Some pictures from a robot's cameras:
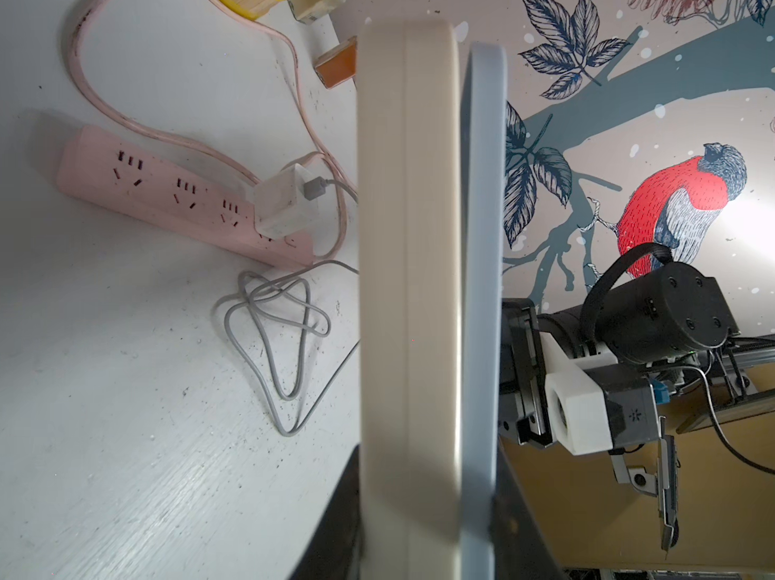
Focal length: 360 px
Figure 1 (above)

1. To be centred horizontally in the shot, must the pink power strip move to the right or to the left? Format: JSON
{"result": "right"}
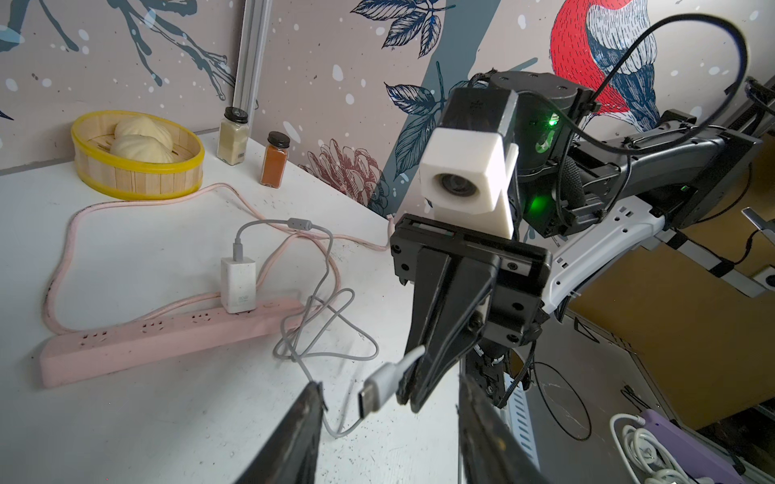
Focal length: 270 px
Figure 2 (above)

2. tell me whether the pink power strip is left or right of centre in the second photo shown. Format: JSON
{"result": "left"}
